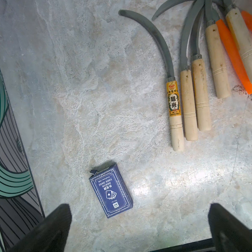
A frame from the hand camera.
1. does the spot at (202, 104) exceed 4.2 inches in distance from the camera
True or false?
True.
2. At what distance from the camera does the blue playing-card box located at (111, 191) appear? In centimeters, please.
29 centimeters.
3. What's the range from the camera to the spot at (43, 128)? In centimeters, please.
33 centimeters.
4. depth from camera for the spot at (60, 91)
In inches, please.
12 inches.
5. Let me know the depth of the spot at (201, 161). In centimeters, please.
29 centimeters.
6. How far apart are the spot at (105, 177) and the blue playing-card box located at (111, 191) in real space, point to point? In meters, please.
0.03 meters.
